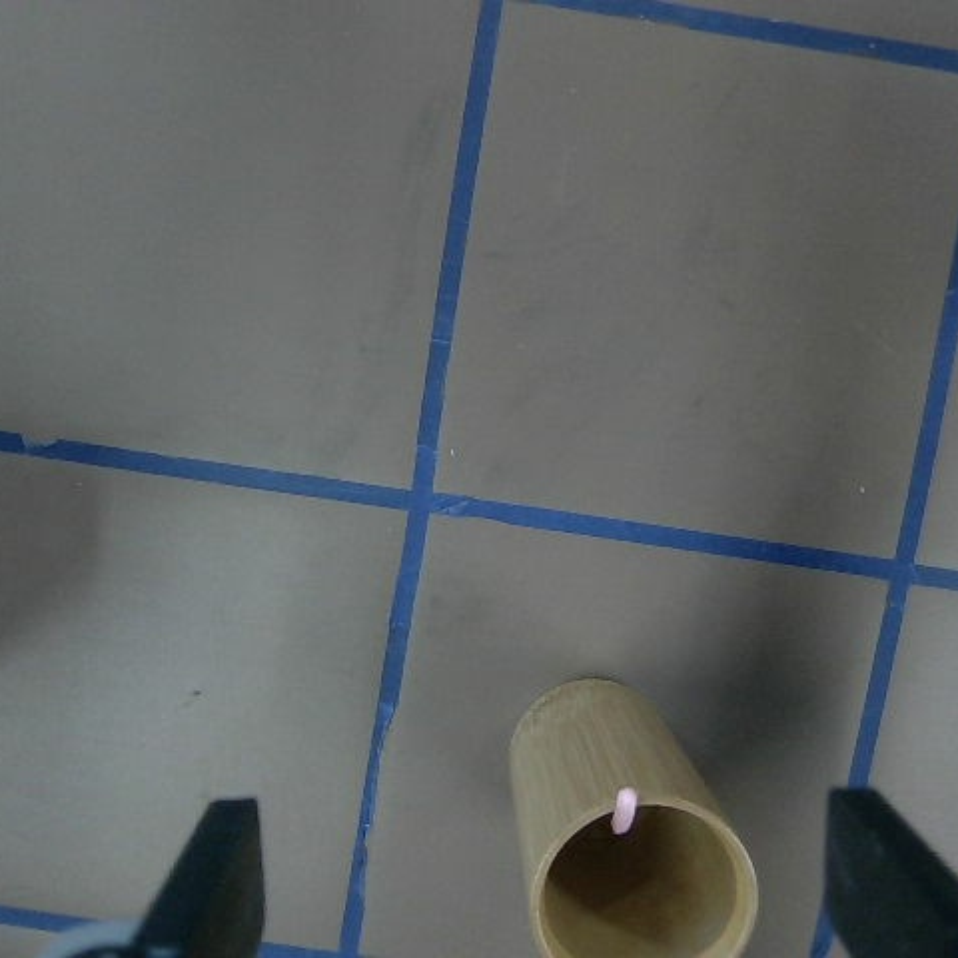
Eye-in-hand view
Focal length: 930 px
Query: What left-right shift would put the TCP in line with the cylinder at pixel x=667, y=889? Answer in a sentence.
Result: Relative to the jaws, the side-to-side position of the cylinder at pixel x=667, y=889 is 7.2 cm to the right.
Query: Along the direction of approach, how far does the cylinder at pixel x=667, y=889 lie ahead of the tips? Answer in a sentence.
Result: In the gripper's forward direction, the gap from the tips to the cylinder at pixel x=667, y=889 measures 22.3 cm.
Query: Up or down from the gripper's aim in the wrist cam: how far to the cylinder at pixel x=667, y=889? Answer in a sentence.
Result: The TCP, moving up or down in the tool frame to center on the cylinder at pixel x=667, y=889, needs to go 14.3 cm down.
